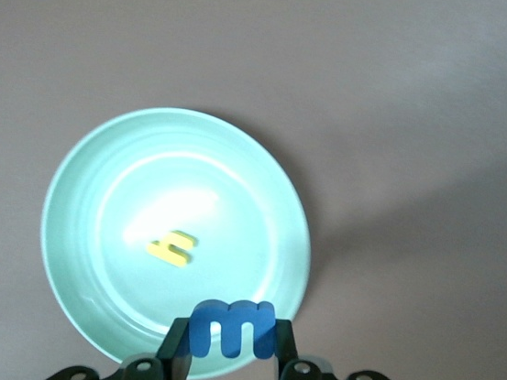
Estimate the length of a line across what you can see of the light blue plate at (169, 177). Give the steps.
True size ≈ 19.5 cm
Edges: (43, 257), (296, 194)
Size in the image = sqrt((296 - 43)^2 + (257 - 194)^2) = 261 px
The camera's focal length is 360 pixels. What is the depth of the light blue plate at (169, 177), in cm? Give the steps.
Depth = focal length * true size / size in the image = 360 * 19.5 / 261 = 26.9 cm
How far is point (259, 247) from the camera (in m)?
0.265
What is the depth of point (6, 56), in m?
0.278
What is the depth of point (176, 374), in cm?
13.1
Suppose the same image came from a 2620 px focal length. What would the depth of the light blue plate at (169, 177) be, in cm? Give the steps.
Depth = focal length * true size / size in the image = 2620 * 19.5 / 261 = 195.7 cm
